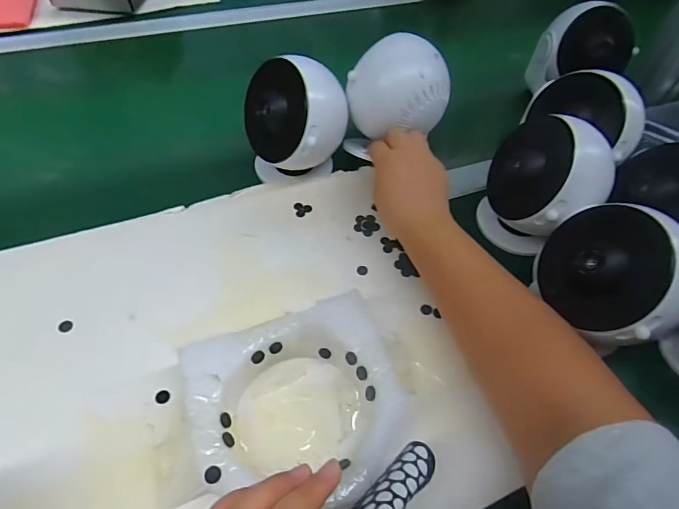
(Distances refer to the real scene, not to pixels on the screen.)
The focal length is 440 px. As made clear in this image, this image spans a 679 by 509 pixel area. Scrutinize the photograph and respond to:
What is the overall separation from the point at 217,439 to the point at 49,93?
1171 mm

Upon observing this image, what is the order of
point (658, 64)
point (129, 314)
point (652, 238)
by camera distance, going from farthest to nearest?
point (658, 64) → point (129, 314) → point (652, 238)

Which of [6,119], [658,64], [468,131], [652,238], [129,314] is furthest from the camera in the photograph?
[6,119]

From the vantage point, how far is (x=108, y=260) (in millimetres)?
402

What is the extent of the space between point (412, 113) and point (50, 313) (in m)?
0.368

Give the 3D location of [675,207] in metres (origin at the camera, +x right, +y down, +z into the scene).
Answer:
(0.277, -0.039, 0.361)

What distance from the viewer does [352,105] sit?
44.7 centimetres

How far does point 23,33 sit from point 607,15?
2.563 ft

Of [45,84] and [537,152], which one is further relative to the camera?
[45,84]

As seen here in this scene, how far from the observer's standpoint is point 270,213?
449 millimetres

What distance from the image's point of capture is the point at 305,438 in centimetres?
32.5

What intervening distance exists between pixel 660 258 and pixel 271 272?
301 mm

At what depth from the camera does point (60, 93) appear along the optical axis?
1.128m

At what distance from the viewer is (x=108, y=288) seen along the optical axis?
0.387 meters

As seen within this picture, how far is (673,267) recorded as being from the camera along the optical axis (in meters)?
0.293

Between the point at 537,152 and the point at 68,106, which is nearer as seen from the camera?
the point at 537,152

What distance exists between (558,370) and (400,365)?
125 mm

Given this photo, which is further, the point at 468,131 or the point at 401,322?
the point at 468,131

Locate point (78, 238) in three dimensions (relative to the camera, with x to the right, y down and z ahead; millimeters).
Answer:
(-243, -15, 414)

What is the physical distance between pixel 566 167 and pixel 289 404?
0.965ft

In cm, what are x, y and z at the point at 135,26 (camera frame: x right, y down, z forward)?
(-31.6, -35.4, 68.9)

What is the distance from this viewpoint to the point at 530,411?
29.5 cm

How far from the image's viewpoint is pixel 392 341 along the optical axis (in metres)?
0.378
